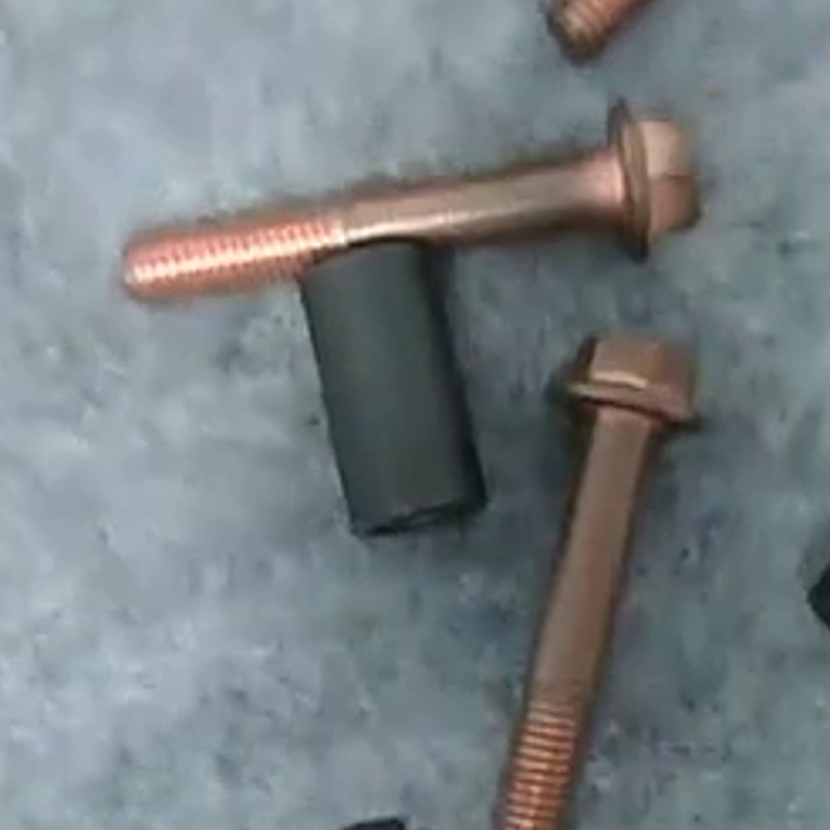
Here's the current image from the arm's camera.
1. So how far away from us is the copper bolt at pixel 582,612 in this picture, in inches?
7in.
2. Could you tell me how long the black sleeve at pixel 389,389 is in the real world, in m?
0.03m.
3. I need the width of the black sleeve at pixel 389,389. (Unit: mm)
16mm.
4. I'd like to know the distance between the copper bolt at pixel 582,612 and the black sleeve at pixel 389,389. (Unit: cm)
3cm.
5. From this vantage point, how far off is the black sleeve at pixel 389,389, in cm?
17cm.
